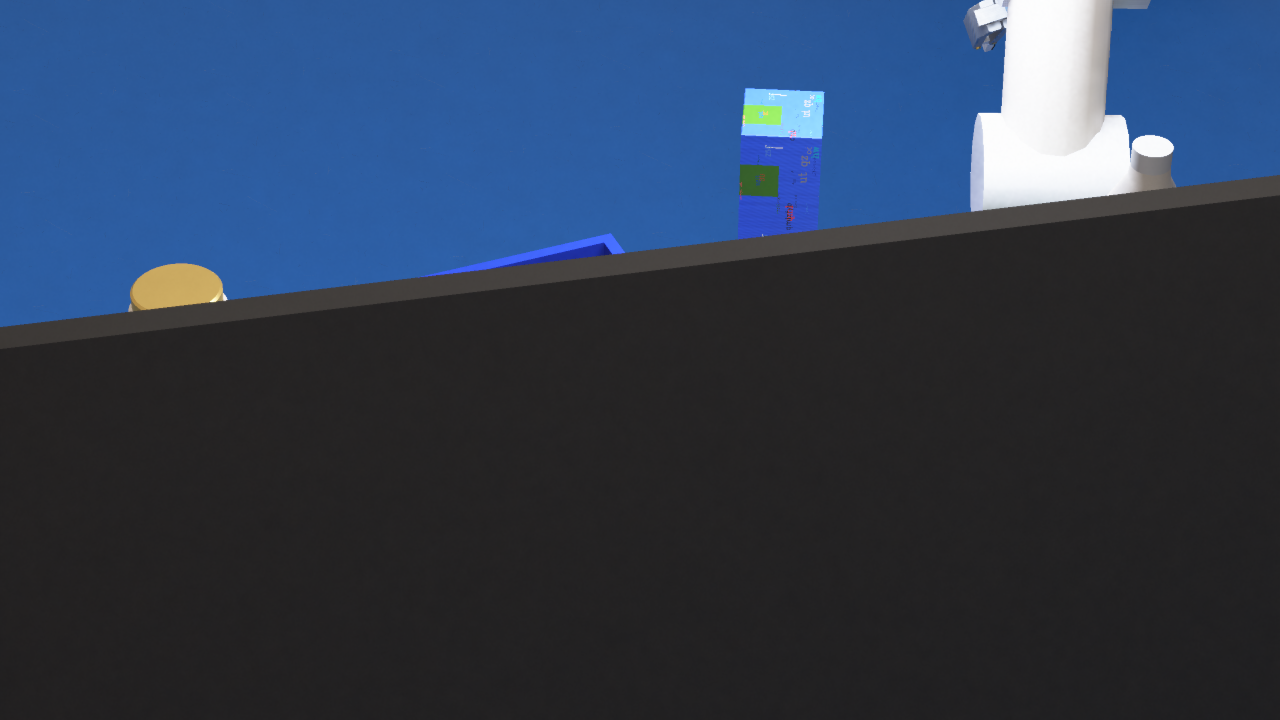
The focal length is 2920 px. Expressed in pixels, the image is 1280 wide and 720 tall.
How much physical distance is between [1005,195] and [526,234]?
5.548ft

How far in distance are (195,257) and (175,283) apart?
1580mm

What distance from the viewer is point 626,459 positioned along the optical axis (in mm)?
1672

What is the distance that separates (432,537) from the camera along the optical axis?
1675 mm

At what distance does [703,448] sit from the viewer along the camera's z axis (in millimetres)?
1680

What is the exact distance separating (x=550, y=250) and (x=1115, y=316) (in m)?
0.77

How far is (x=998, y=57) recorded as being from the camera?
434.5cm

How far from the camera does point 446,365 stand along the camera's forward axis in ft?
5.27

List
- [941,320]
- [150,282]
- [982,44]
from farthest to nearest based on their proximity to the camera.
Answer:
[982,44] > [150,282] > [941,320]

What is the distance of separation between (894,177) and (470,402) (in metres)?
2.51

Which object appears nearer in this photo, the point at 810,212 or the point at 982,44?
the point at 810,212

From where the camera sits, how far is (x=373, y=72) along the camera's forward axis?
429.9cm

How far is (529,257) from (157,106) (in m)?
1.97

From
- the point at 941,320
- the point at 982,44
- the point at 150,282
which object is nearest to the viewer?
the point at 941,320

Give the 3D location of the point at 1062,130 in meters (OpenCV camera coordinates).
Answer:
(0.336, -0.182, 2.318)

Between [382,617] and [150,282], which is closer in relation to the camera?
[382,617]

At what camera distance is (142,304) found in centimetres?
232.4

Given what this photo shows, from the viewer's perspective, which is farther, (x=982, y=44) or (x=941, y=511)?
(x=982, y=44)

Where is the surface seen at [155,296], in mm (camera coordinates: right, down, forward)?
(-387, -51, 2333)

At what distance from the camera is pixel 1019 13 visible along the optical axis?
230.2cm

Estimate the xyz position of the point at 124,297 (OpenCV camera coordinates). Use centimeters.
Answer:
(-67.8, -8.2, 383.4)

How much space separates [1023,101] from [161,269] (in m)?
0.71

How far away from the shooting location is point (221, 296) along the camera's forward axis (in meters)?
2.34
